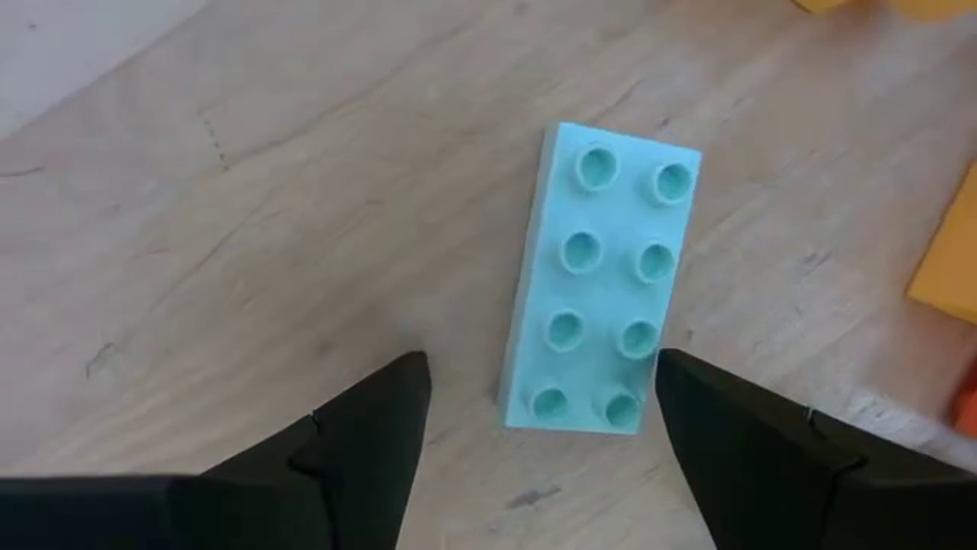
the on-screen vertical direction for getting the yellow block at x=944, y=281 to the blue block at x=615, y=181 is up
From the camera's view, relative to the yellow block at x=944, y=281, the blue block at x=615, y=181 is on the left.
